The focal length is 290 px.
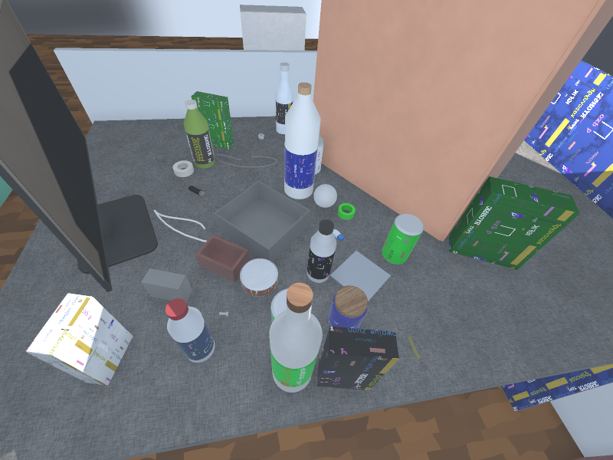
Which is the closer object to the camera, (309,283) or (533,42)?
(533,42)

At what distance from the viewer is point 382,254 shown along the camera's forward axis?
74.8 cm

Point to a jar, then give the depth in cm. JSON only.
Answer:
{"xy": [348, 307], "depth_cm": 54.9}

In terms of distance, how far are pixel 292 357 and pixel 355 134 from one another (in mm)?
633

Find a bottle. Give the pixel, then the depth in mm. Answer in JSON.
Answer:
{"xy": [322, 252], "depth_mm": 599}

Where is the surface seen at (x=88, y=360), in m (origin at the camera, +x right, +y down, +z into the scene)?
(-0.347, 0.208, 0.467)

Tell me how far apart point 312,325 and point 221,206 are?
1.779ft

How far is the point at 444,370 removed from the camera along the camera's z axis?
0.579 meters

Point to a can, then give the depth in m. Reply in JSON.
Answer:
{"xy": [259, 277], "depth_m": 0.648}

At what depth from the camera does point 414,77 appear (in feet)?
2.053

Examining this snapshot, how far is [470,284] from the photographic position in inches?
28.06

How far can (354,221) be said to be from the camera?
824 mm

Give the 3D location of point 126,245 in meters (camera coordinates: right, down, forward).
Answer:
(-0.435, 0.038, 0.710)

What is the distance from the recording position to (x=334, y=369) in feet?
1.515

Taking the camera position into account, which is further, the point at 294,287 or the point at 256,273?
the point at 256,273

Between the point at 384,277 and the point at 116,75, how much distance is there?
106.1 centimetres

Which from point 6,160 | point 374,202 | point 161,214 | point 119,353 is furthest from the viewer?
point 374,202

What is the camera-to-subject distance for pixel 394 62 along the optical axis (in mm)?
641

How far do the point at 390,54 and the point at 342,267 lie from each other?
48.9 cm

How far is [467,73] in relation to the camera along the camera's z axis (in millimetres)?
553
